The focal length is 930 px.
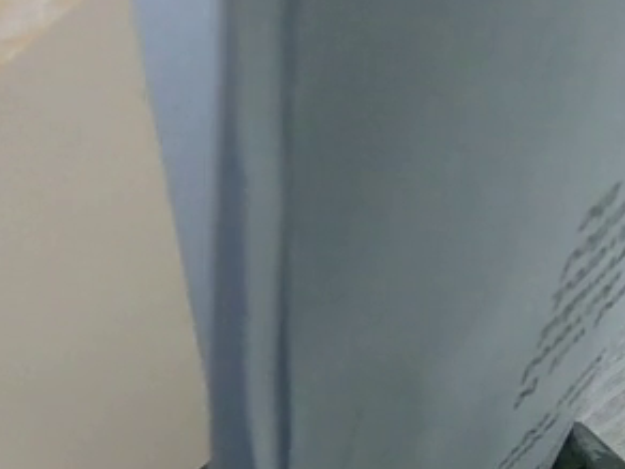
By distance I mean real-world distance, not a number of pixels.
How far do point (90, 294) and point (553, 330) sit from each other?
27.5cm

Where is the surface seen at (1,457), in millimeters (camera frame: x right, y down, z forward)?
(-102, 74, 313)

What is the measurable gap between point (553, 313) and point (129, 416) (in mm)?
244

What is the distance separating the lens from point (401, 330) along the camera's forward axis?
85mm

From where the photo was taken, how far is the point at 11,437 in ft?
1.04

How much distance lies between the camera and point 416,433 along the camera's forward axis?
9.7 centimetres

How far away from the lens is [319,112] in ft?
0.22

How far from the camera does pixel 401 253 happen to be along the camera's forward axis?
7.9 centimetres

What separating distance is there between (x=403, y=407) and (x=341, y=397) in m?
0.01

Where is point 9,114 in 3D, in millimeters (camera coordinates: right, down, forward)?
(-128, -50, 419)

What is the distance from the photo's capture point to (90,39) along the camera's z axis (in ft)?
1.50

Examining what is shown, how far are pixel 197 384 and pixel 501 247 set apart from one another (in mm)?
258

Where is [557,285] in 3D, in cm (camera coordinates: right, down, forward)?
(2.8, 0.6, 10.2)

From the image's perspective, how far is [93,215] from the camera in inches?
15.18

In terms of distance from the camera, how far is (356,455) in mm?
90

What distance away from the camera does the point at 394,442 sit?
94 mm

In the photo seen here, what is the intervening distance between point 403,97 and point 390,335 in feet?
0.08
